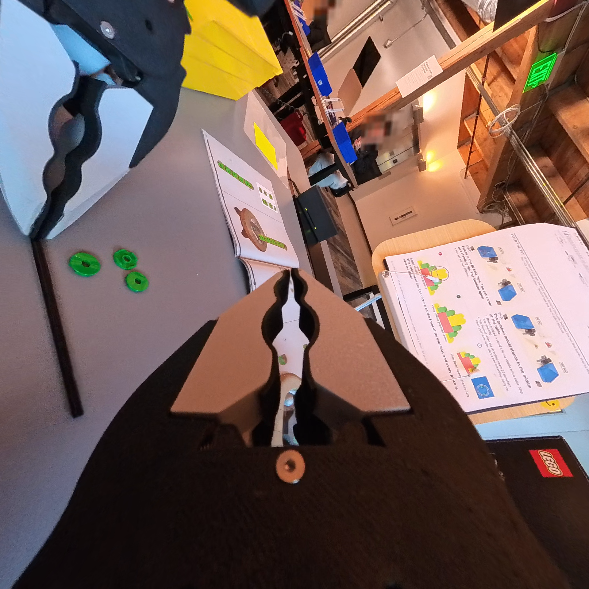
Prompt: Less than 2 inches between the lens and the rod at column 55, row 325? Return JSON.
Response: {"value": false}

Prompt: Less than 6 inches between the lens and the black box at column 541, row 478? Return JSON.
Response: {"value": false}

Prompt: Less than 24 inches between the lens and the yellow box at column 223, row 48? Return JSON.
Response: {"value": true}

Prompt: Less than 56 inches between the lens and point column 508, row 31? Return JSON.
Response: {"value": false}

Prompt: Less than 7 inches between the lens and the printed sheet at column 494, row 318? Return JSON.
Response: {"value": false}

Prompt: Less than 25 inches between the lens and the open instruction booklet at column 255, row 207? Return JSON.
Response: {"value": true}

